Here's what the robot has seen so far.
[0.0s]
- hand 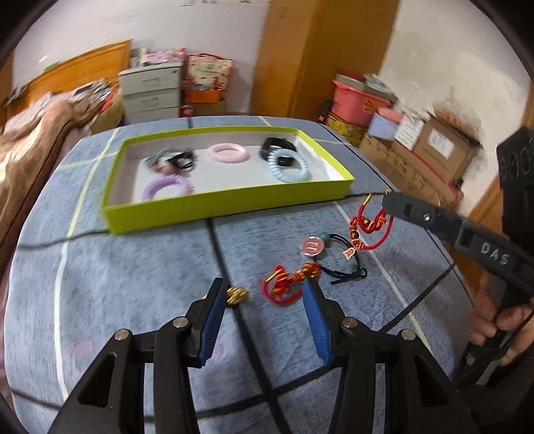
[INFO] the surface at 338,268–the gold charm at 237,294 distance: 98 millimeters
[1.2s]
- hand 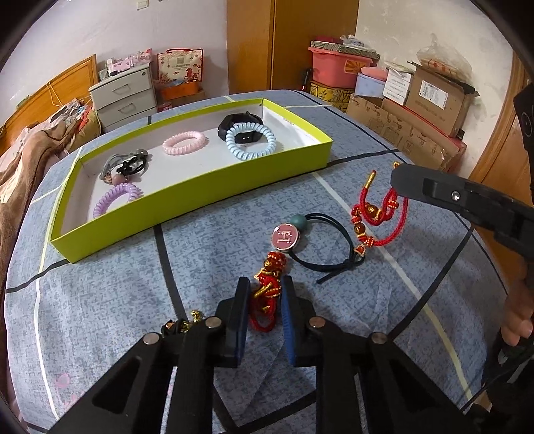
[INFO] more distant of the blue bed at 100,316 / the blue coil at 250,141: The blue coil
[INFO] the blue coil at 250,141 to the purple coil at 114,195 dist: 164 millimeters
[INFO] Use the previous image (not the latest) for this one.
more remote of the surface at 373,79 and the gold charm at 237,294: The surface at 373,79
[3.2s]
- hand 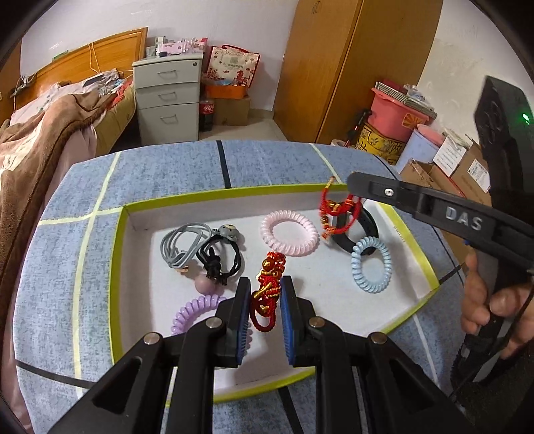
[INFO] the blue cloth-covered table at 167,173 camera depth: 220 millimeters
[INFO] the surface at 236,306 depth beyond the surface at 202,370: 39 millimeters
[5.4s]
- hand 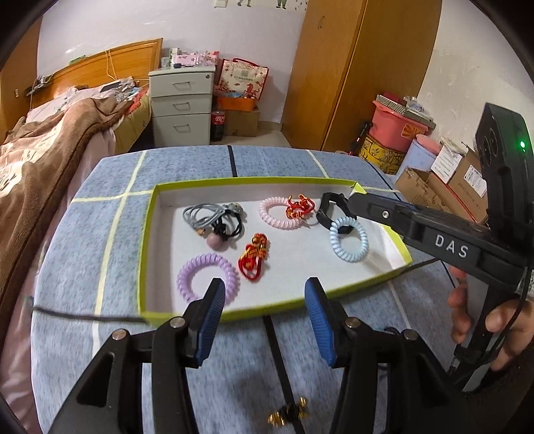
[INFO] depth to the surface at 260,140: 1525 millimeters
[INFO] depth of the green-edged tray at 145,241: 160 millimeters
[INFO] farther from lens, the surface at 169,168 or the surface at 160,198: The surface at 169,168
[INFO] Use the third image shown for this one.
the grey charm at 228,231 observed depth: 168 millimeters
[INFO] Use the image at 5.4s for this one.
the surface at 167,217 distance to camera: 217 millimeters
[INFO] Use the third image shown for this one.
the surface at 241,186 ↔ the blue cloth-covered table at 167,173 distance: 93 millimeters
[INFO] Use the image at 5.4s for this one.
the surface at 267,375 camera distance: 132 millimeters
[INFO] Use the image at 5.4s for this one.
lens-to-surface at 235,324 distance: 156 millimeters
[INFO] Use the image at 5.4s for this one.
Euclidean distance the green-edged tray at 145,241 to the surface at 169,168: 163 millimeters
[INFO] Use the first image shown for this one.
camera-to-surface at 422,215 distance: 111 millimeters
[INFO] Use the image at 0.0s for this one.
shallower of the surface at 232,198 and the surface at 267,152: The surface at 232,198
